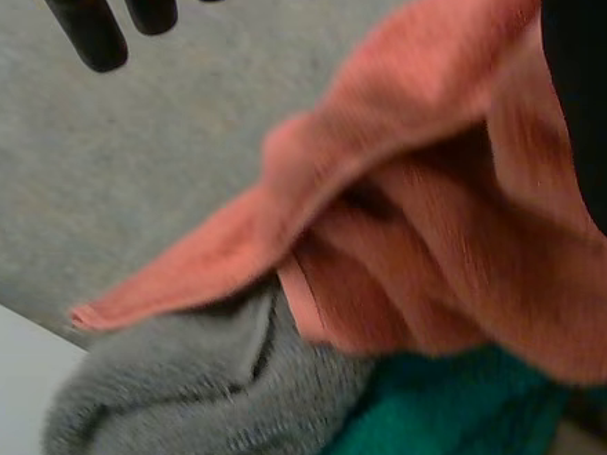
camera to the grey cloth located at 178,408 distance pls
(Unit: meters) Just the number. -> 0.193
Estimate the distance from the camera to the point at 61,217. (Unit: meters) Just the number. -> 0.511
Compute the depth of the point at 484,229 in camera coordinates. (Unit: meters) Just the number. -> 0.161
Please report the distance between the lens and the point at 126,450. (Unit: meters) Just the number. -> 0.196
distance from camera to the point at 239,7? (Unit: meters) Just the number. -> 0.494
Quick one: how much further out is the point at 253,346 than the point at 574,439? (Unit: meters) Just the number. -> 0.026
dist the grey cloth located at 178,408 to the point at 239,7? (Unit: meters) Just the number. -> 0.404
What's the distance from my viewpoint to the point at 378,299? (Unit: meters) Just the number. -> 0.193
